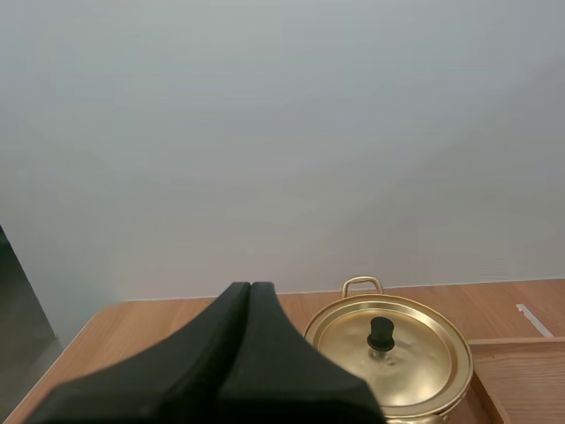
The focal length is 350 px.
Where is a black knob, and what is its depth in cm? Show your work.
Position in the image: (381, 340)
Opposite edges: (380, 317), (380, 351)
Span in pixels = 351 − 317 = 34 px
Actual span ≈ 3.3 cm
Depth = focal length × actual span / span in pixels = 350 × 3.3 / 34 = 34.0 cm
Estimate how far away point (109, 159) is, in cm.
49.2
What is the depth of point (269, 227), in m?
0.53
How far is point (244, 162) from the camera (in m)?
0.49
